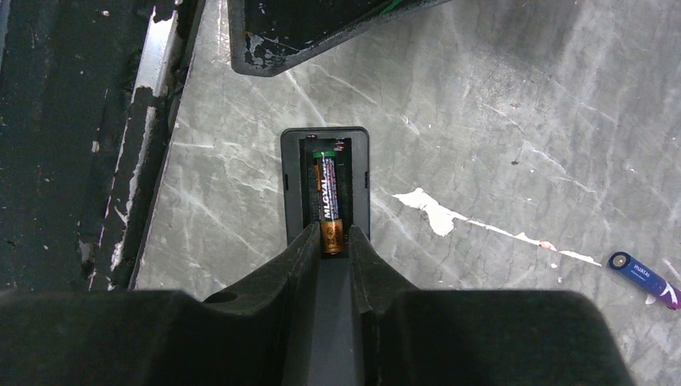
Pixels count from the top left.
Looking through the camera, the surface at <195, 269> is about 16.5 centimeters away.
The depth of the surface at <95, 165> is 15.1 centimeters.
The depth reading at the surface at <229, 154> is 15.4 centimeters.
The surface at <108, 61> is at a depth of 14.1 centimeters.
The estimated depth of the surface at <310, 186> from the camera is 15.0 centimeters.
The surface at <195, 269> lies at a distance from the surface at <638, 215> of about 22.0 centimeters.
